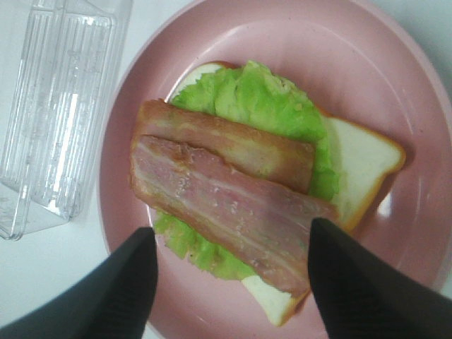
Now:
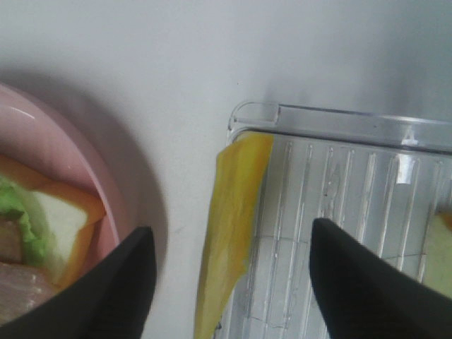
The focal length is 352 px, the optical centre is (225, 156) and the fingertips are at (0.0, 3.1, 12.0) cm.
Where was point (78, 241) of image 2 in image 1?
[376, 188]
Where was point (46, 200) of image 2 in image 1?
[346, 130]
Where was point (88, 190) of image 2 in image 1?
[390, 133]
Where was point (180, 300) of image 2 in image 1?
out of view
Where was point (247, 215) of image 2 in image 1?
out of view
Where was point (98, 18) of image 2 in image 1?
out of view
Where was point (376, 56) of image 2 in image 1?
out of view
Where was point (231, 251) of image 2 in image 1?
out of view
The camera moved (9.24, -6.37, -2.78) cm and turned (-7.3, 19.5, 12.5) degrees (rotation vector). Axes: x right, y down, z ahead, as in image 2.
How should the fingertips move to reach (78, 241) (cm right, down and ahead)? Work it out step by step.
Match in image 1: (376, 188)
Lens distortion: small
With the camera's turn undone = (376, 188) rotated by (7.3, -19.5, -12.5) degrees = (247, 124)
Parallax in x = 247 - 78 = 169 px
Pixels from centre = 247 - 225 = 22 px
Depth = (focal length · move right - pixels from centre · move ahead) / parallax = (352 · 9.24 - 22 · (-2.78)) / 169 = (3252.48 - (-61.16)) / 169 = 3313.64 / 169 = 19.6 cm
Right of the camera = (x - centre x) · depth / focal length = (78 - 225) · 19.6 / 352 = -8.2 cm
Down from the camera = (y - centre y) · depth / focal length = (241 - 156) · 19.6 / 352 = 4.7 cm
From the fingertips = (right, down, depth) - fingertips = (-8.2, 4.7, 19.6) - (0.0, 3.1, 12.0) = (-8.2, 1.6, 7.6) cm
Between the fingers? no
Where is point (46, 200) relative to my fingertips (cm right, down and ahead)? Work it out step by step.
Match in image 1: (346, 130)
Lens distortion: small
With the camera's turn undone = (346, 130) rotated by (7.3, -19.5, -12.5) degrees = (211, 75)
Parallax in x = 211 - 46 = 165 px
Pixels from centre = 211 - 225 = -14 px
Depth = (focal length · move right - pixels from centre · move ahead) / parallax = (352 · 9.24 - (-14) · (-2.78)) / 165 = (3252.48 - 38.92) / 165 = 3213.56 / 165 = 19.5 cm
Right of the camera = (x - centre x) · depth / focal length = (46 - 225) · 19.5 / 352 = -9.9 cm
Down from the camera = (y - centre y) · depth / focal length = (200 - 156) · 19.5 / 352 = 2.4 cm
From the fingertips = (right, down, depth) - fingertips = (-9.9, 2.4, 19.5) - (0.0, 3.1, 12.0) = (-9.9, -0.7, 7.5) cm
Between the fingers? no
